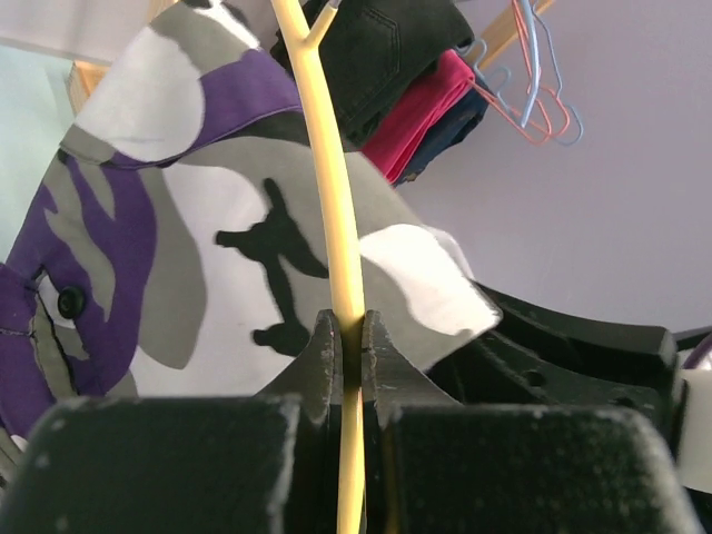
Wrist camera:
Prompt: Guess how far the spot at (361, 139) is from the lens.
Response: About 0.673 metres

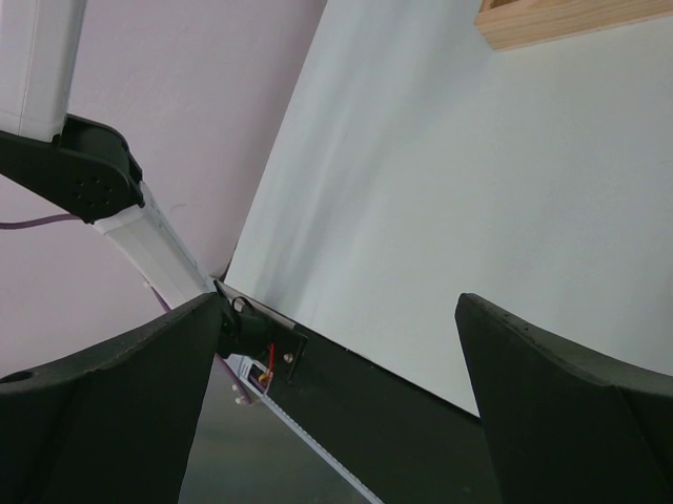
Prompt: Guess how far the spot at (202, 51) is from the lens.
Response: About 0.818 metres

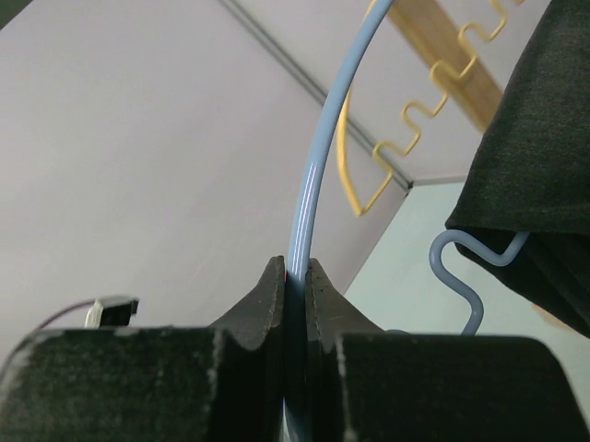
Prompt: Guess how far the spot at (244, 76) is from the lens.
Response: About 0.883 metres

